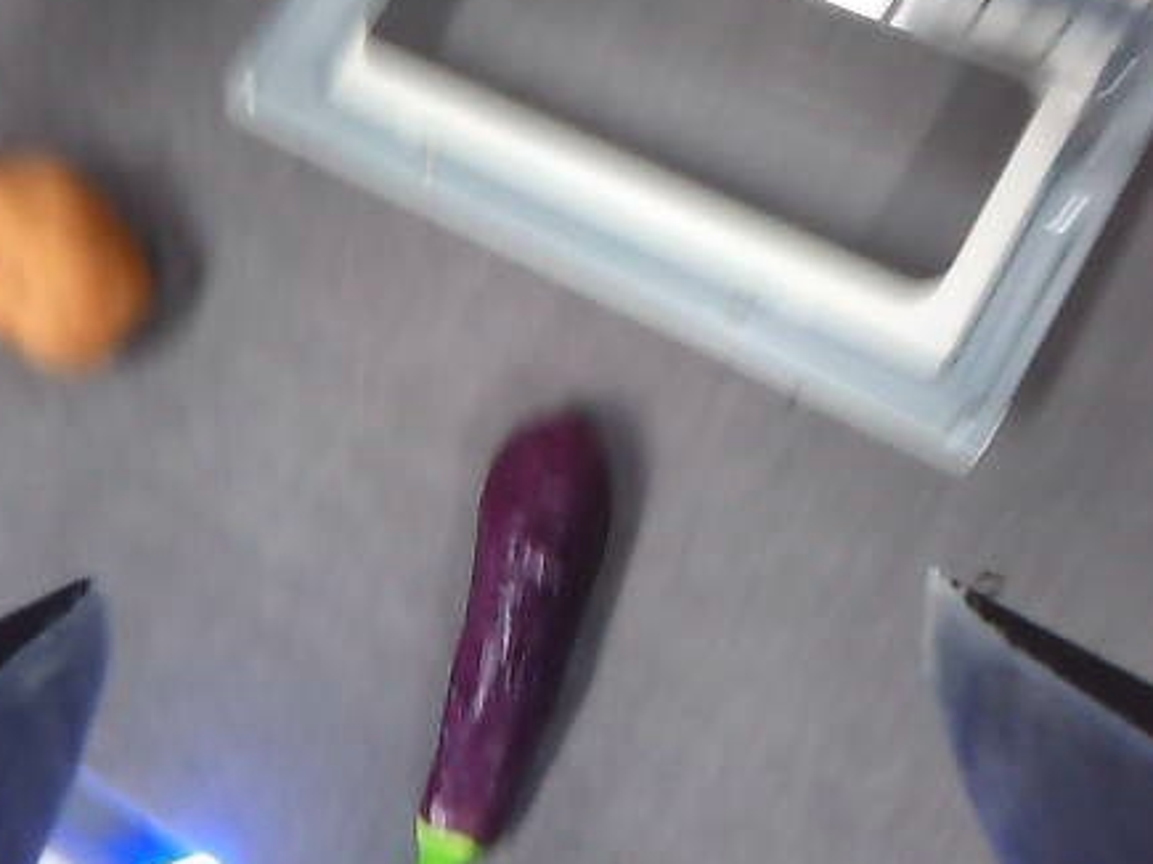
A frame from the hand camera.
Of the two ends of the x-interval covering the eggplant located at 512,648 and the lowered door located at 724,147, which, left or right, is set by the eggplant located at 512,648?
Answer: left
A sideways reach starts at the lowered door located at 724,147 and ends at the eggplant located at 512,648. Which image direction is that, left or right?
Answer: left
